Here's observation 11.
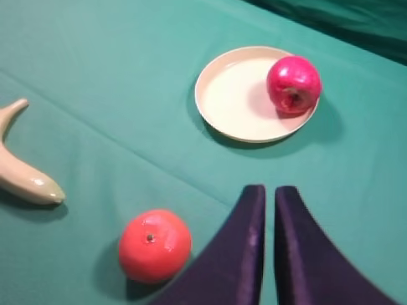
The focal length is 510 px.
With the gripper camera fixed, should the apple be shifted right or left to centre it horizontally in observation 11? left
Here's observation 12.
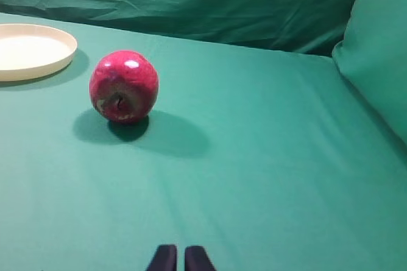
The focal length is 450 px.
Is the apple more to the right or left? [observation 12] left
